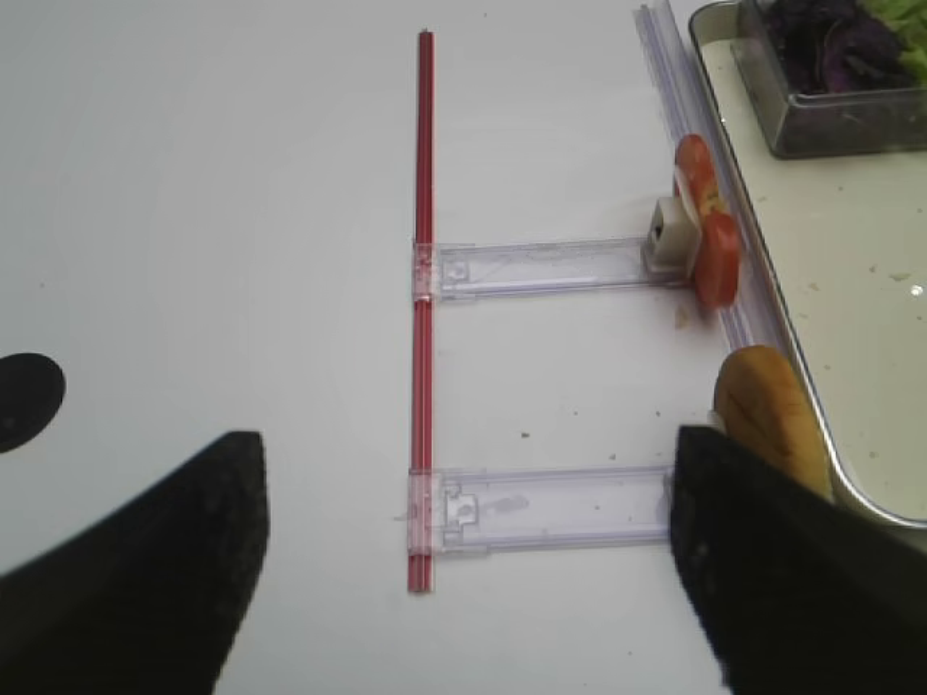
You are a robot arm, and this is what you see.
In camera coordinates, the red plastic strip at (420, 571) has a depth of 0.317 m.
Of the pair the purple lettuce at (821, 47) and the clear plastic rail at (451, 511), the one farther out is the purple lettuce.
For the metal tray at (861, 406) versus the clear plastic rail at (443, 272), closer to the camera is the metal tray.
